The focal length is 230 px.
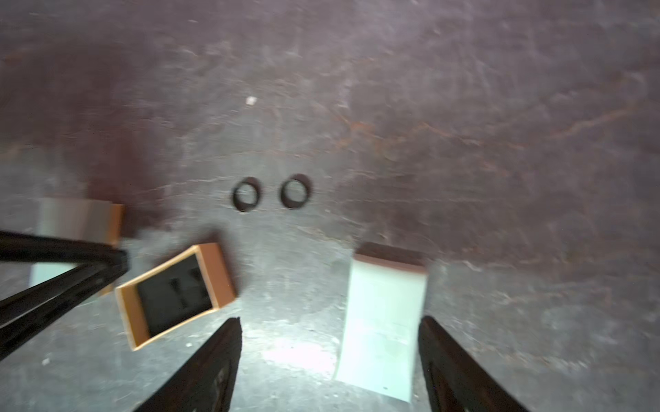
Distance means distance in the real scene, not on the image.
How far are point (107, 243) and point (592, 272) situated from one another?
370mm

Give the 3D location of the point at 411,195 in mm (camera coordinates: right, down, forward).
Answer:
(65, -4, 173)

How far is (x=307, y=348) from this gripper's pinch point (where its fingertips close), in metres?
0.102

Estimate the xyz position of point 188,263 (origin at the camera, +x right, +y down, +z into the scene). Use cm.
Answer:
(-11.0, 4.7, 18.5)

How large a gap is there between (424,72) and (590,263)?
0.164 metres

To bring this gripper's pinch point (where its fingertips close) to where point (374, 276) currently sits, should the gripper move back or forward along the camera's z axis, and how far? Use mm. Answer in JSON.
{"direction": "forward", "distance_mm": 63}

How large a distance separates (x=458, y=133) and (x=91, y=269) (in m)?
0.270

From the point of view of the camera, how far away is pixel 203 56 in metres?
0.213

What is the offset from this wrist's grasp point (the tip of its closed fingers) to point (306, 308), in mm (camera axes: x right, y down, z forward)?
(-16, 28, 86)

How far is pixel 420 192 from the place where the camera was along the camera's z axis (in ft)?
0.566

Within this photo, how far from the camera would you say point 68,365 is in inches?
8.46

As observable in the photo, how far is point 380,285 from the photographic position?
15.7cm

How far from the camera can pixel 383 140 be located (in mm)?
180

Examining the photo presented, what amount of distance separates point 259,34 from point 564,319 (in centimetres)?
30.5

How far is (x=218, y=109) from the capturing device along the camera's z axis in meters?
0.206

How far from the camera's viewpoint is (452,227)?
167 mm

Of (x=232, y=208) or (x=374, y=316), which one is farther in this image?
(x=232, y=208)

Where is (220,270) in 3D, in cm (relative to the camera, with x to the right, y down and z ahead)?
(-8.5, 5.2, 18.7)

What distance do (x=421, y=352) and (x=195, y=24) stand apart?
29.2cm

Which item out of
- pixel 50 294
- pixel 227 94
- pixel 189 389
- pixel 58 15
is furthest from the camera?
pixel 58 15

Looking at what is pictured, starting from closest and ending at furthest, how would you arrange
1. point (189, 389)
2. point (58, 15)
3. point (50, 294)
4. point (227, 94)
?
point (189, 389)
point (50, 294)
point (227, 94)
point (58, 15)

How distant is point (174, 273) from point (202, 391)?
14.6 centimetres

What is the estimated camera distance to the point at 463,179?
0.168m

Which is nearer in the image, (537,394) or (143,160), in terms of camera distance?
(537,394)

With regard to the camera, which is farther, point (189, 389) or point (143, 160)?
point (143, 160)

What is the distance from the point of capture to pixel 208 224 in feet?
0.657

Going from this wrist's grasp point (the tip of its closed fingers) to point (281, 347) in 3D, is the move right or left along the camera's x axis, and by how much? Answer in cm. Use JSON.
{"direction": "left", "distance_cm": 3.5}
